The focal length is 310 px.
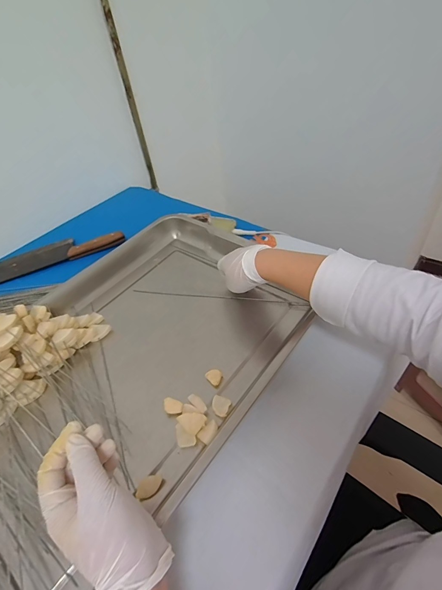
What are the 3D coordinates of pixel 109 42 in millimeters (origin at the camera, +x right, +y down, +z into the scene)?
(-270, -614, 772)

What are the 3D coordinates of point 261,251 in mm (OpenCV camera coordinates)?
(56, -61, 434)

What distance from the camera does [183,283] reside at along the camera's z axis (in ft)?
1.959

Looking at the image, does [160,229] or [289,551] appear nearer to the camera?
[289,551]

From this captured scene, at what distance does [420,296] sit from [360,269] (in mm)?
69

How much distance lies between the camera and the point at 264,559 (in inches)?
12.39

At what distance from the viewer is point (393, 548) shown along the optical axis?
385 millimetres

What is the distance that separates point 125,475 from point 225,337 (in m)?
0.231

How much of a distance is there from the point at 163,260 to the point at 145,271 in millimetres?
43

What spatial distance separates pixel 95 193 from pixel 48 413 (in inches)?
25.48

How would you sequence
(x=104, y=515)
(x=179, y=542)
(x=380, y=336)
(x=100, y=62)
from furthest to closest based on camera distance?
(x=100, y=62) > (x=380, y=336) > (x=179, y=542) > (x=104, y=515)

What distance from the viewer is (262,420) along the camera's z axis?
38.4 cm

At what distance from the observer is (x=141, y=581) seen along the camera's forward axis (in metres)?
0.222

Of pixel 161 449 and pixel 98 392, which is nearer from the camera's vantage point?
pixel 161 449

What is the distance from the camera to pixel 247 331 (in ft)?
1.686

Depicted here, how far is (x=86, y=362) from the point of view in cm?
50.1

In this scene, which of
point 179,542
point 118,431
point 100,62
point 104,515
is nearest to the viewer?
point 104,515

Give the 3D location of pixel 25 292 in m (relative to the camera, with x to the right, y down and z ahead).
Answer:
(-0.388, -0.005, 0.627)

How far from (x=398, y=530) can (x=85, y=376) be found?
1.635 feet

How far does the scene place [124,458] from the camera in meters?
0.385

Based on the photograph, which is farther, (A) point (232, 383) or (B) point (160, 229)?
(B) point (160, 229)

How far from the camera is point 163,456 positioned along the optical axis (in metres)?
0.384

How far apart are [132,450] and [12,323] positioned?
249 millimetres
